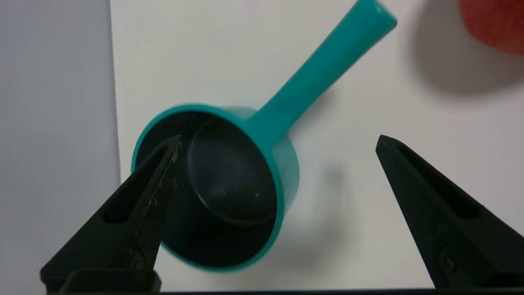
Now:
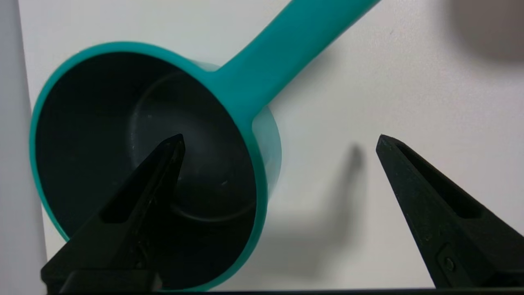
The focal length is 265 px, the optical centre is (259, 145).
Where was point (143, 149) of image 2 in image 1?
[197, 173]
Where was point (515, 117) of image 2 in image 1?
[478, 133]
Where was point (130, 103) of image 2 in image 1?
[188, 140]
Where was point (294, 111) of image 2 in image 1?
[306, 138]
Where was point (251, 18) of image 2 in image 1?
[270, 74]
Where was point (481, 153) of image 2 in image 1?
[456, 162]
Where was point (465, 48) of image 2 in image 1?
[430, 85]
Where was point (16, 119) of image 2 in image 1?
[107, 155]
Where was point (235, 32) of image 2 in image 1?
[259, 85]
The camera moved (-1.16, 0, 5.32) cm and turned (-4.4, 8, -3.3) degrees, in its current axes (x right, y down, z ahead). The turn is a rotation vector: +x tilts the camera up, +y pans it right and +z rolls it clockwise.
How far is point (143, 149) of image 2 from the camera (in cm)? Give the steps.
In image 1: (197, 173)
Lens distortion: small
With the camera's turn undone = (197, 173) rotated by (4.4, -8, 3.3) degrees = (156, 148)
Shift in x = 156 - 143 = 13 px
Pixels from centre = 156 - 259 = -103 px
Depth = (focal length × move right - pixels from centre × move ahead) / shift = (265 × (-1.16) - (-103) × 5.32) / 13 = (-307.4 - (-547.96)) / 13 = 240.56 / 13 = 18.5 cm
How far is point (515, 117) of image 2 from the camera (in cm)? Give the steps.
In image 1: (478, 133)
Lens distortion: small
With the camera's turn undone = (478, 133) rotated by (4.4, -8, 3.3) degrees = (423, 125)
Shift in x = 423 - 515 = -92 px
Pixels from centre = 423 - 259 = 164 px
Depth = (focal length × move right - pixels from centre × move ahead) / shift = (265 × (-1.16) - 164 × 5.32) / (-92) = (-307.4 - 872.48) / (-92) = -1179.88 / (-92) = 12.8 cm
